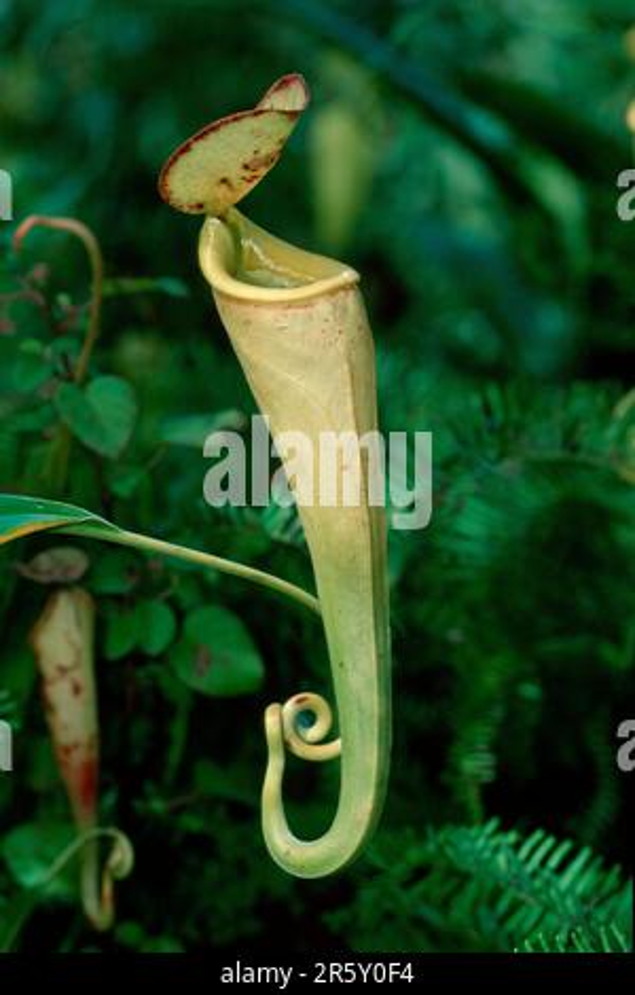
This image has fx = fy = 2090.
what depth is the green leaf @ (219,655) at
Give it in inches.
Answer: Somewhere near 22.2 inches.
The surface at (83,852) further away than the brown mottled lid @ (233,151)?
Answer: yes
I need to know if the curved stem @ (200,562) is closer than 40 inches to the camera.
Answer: yes
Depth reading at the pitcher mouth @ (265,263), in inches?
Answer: Approximately 19.6 inches.
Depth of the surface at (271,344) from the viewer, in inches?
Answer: Looks like 18.5 inches.
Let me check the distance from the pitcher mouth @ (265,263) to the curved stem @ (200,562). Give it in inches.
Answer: approx 2.9 inches
